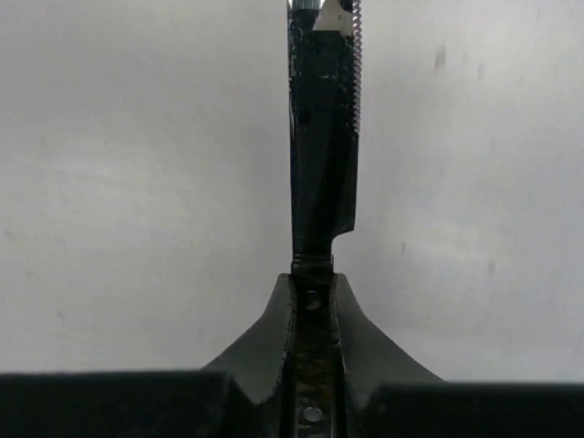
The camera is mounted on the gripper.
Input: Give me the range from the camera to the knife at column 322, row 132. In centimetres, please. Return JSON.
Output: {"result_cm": 10.7}
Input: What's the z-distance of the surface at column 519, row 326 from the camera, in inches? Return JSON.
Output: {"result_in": 7.4}
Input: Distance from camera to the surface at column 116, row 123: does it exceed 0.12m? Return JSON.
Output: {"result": true}
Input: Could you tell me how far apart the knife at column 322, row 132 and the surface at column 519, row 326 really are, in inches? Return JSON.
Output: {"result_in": 5.1}
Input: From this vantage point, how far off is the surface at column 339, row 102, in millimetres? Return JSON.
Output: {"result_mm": 105}
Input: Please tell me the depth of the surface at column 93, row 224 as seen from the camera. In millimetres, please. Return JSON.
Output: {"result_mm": 188}
